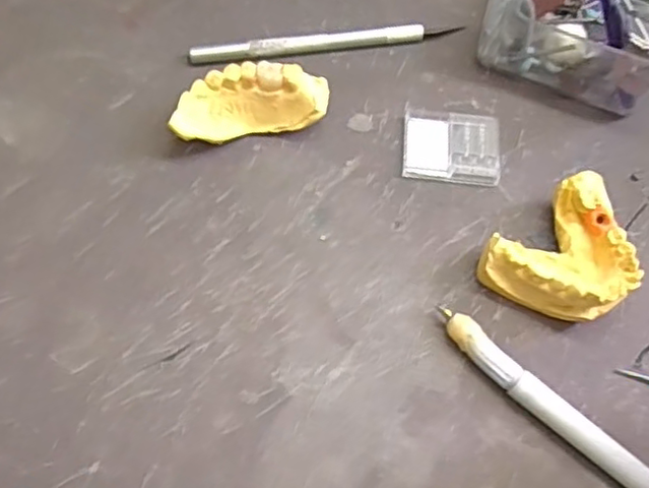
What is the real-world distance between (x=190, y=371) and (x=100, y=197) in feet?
0.289

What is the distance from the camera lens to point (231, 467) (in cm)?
25.4

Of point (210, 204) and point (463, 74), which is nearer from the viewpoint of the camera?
point (210, 204)

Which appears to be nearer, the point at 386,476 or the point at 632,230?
the point at 386,476

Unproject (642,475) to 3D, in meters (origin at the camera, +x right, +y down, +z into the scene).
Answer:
(0.122, 0.089, 0.253)

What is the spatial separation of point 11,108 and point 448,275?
212 millimetres

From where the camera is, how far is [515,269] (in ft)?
0.896

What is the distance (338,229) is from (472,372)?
0.084 meters

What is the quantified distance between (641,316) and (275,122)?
18.3 cm

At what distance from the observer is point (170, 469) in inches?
9.96

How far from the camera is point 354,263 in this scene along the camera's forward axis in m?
0.291

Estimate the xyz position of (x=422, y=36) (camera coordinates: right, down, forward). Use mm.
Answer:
(49, -104, 336)

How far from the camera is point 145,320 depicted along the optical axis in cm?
27.4

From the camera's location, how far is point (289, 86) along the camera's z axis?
299mm

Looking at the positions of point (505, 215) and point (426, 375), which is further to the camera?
point (505, 215)

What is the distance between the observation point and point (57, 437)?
10.00 inches

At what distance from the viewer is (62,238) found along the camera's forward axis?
28.5 centimetres

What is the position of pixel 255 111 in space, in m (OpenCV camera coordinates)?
(-0.031, -0.060, 0.305)

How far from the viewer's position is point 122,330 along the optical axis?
27.2 cm

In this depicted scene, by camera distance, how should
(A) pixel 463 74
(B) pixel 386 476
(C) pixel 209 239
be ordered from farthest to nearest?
(A) pixel 463 74
(C) pixel 209 239
(B) pixel 386 476

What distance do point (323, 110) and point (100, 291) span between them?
12.4 cm

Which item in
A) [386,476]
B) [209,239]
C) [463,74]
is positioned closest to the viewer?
[386,476]

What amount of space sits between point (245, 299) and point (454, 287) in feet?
0.296
